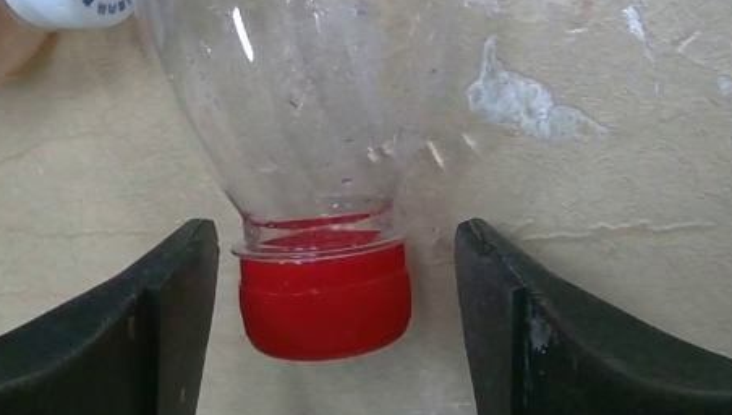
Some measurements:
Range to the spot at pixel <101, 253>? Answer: The spot at pixel <101, 253> sits 195 mm from the camera.
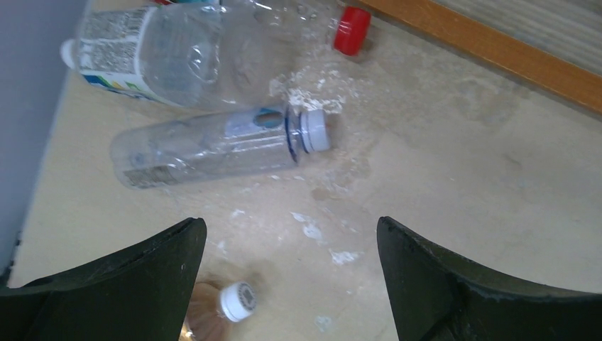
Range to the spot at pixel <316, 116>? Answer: The spot at pixel <316, 116> sits 229 mm from the camera.
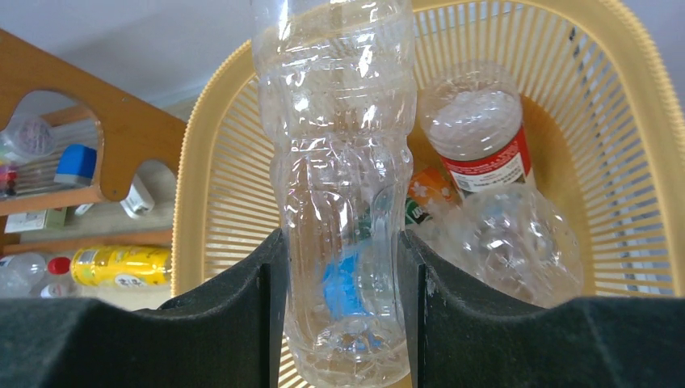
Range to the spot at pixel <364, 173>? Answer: The spot at pixel <364, 173> sits 153 mm from the camera.
